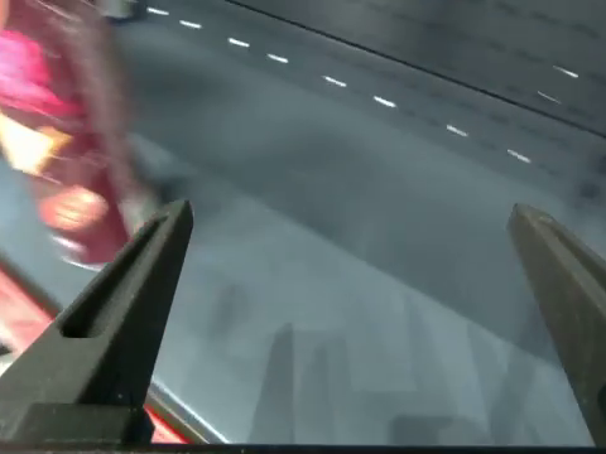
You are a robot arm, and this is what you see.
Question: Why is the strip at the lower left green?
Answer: The strip at the lower left is red, not green.

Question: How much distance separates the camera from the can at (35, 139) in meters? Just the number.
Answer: 0.197

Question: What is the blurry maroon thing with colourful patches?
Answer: Probably a drink can

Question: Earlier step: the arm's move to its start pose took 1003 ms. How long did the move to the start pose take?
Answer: The move to the start pose took 1003 ms.

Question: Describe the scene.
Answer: Two dark gripper jaws reach in from the left and right over a smooth grey surface. A blurry maroon object with pink, yellow and orange patches is at the upper left, with a red strip below it. Short white marks run in a line across the darker area at the top.

